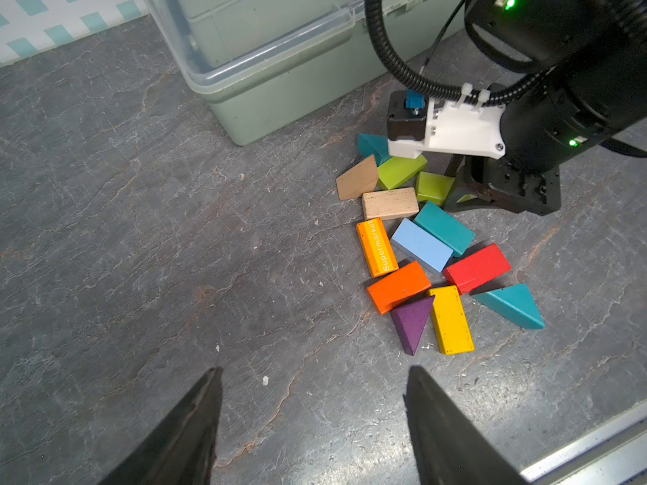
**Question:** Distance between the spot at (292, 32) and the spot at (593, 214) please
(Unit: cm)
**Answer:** 37.8 cm

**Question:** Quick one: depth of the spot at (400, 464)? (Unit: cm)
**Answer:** 25.6 cm

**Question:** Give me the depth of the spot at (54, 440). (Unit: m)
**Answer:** 0.262 m

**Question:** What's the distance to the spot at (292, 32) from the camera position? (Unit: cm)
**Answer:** 25.1 cm

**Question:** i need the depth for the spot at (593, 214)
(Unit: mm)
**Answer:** 322 mm

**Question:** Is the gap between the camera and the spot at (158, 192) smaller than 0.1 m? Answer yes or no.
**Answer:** no

